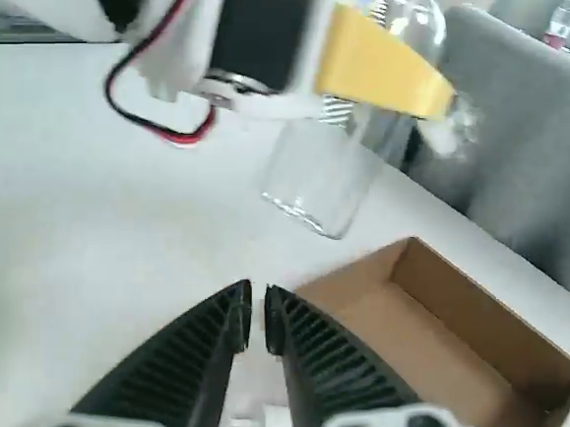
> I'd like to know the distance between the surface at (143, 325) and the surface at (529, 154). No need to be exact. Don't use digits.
seventeen inches
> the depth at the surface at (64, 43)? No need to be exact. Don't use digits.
twenty-five inches
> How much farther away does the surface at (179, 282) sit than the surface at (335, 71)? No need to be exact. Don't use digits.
nine inches
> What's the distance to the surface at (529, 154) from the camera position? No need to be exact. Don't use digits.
nineteen inches
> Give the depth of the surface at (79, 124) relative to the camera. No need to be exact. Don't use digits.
nineteen inches
